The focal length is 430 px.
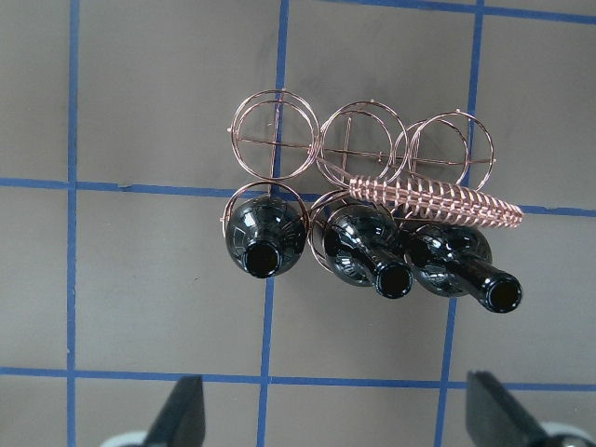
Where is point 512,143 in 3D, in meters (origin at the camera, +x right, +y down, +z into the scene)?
(0.264, -0.097, 0.542)

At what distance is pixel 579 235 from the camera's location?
22.03 inches

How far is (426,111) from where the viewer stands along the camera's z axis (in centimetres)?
53.1

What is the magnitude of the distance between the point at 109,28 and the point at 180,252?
0.277 meters

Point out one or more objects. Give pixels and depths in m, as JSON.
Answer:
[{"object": "coiled handle", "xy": [434, 199], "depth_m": 0.229}]

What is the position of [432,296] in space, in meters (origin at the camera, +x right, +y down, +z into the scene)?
(0.167, 0.098, 0.558)

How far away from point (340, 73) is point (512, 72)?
215 mm

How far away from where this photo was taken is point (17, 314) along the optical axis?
20.90 inches

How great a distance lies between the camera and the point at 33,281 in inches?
20.77

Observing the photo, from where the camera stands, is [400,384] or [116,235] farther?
[400,384]

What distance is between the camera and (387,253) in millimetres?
311

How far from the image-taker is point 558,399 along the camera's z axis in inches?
22.95

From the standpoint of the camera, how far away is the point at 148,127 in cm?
51.5

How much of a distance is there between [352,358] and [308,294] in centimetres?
10.4

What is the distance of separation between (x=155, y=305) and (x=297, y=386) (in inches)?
8.28

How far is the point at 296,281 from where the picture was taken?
546mm

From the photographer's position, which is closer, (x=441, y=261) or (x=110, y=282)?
(x=441, y=261)

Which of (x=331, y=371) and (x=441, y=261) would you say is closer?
(x=441, y=261)
